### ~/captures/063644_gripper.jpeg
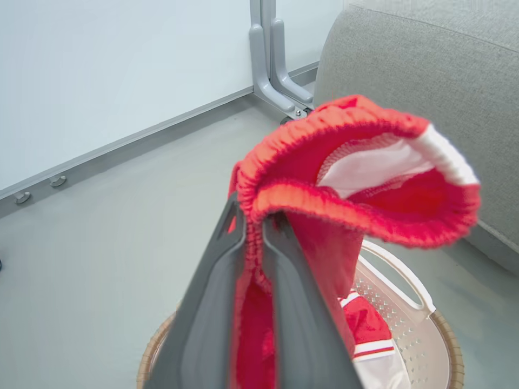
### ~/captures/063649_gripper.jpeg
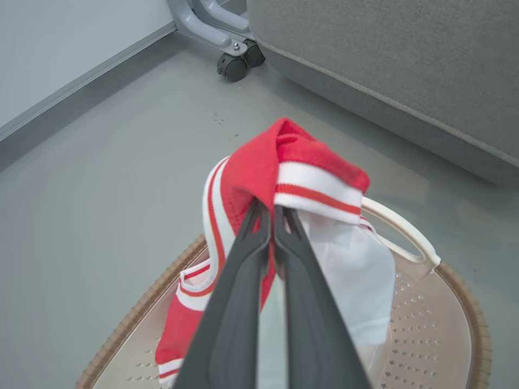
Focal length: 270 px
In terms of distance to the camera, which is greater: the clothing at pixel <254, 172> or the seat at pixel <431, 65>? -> seat
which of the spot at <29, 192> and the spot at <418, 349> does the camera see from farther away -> spot at <29, 192>
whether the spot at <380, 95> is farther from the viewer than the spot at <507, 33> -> Yes
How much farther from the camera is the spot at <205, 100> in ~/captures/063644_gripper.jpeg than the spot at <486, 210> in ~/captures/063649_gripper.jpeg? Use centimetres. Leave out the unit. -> 31.1
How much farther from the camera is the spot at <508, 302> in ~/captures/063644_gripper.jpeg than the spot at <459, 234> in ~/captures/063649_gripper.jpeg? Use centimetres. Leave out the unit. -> 6.1
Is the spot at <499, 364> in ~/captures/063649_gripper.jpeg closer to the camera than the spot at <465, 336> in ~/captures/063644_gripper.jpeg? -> Yes
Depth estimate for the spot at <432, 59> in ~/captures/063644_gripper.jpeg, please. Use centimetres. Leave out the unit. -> 35.7
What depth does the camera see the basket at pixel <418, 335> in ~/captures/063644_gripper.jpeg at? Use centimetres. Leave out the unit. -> 30.2
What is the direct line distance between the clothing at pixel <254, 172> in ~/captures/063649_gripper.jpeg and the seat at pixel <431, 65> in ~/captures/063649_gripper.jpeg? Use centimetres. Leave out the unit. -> 29.7
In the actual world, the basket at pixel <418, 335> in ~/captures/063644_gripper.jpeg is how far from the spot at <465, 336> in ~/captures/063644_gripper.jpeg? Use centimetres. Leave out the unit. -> 17.4
